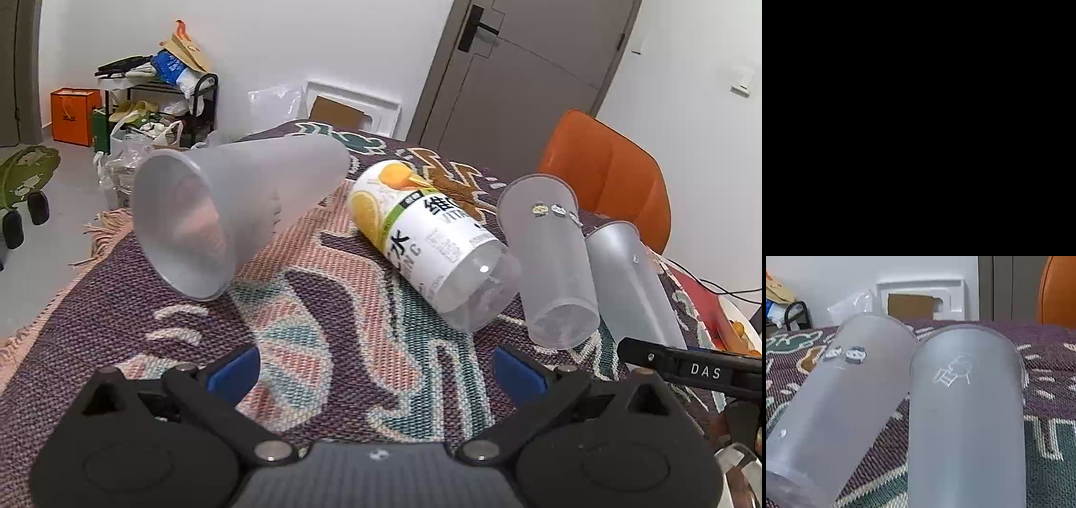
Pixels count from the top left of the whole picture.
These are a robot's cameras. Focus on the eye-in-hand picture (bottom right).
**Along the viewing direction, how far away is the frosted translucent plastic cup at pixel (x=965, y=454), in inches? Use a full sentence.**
The distance from the camera to the frosted translucent plastic cup at pixel (x=965, y=454) is 4.9 in.

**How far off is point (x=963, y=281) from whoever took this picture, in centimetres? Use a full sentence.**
Point (x=963, y=281) has a depth from the camera of 152.1 cm.

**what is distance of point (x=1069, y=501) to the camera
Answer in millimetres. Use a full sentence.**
In camera coordinates, point (x=1069, y=501) has a depth of 171 mm.

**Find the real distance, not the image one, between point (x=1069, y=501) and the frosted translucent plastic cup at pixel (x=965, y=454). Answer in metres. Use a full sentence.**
The vector from point (x=1069, y=501) to the frosted translucent plastic cup at pixel (x=965, y=454) has a length of 0.095 m.

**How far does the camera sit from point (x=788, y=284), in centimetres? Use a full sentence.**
In camera coordinates, point (x=788, y=284) has a depth of 170.9 cm.

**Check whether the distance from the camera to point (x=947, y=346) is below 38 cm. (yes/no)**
yes

